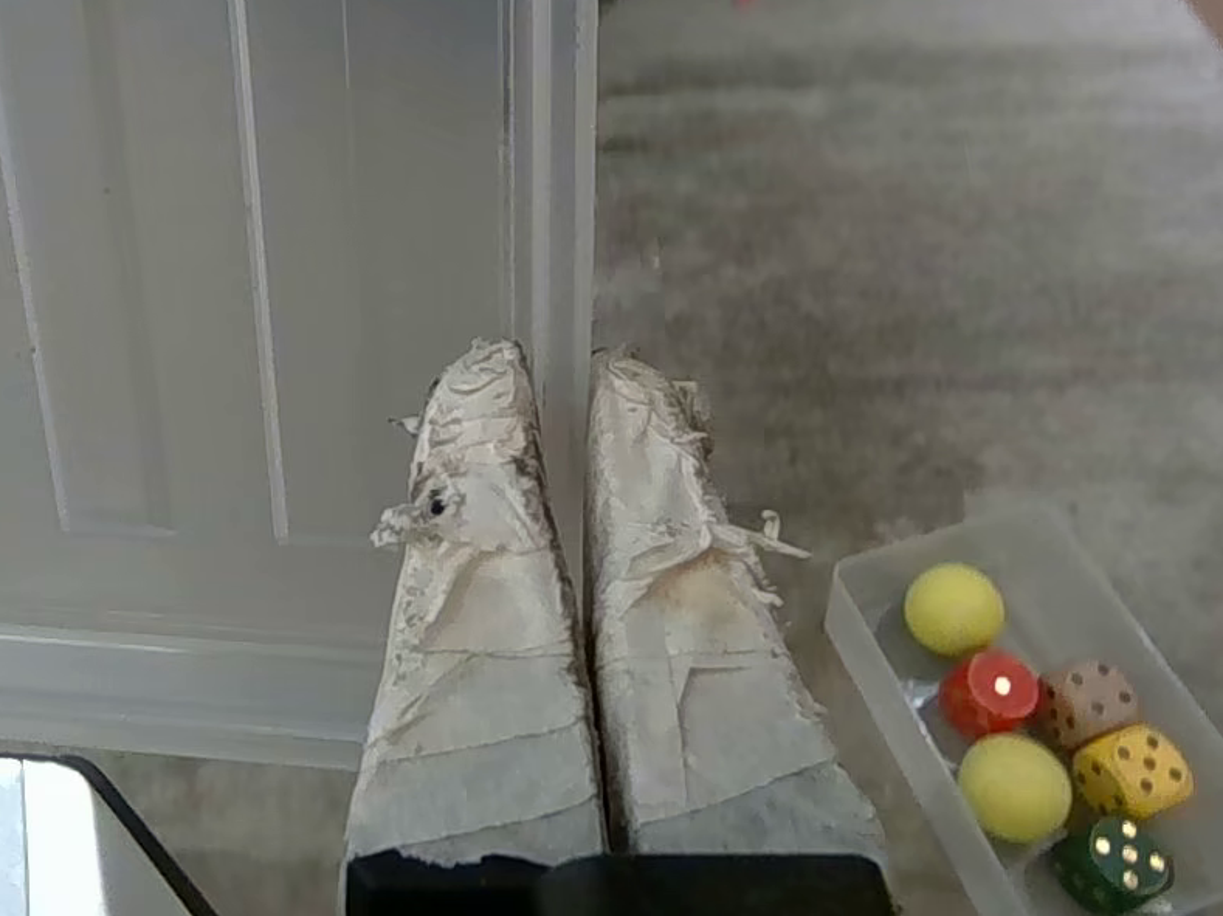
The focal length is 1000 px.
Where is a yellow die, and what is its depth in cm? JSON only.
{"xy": [1133, 772], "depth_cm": 63.3}
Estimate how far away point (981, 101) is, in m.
1.093
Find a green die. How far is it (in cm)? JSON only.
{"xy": [1112, 867], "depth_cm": 60.9}
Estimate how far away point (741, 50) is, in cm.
116.1
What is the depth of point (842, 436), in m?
0.848
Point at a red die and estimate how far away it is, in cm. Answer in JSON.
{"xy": [988, 695], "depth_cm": 66.6}
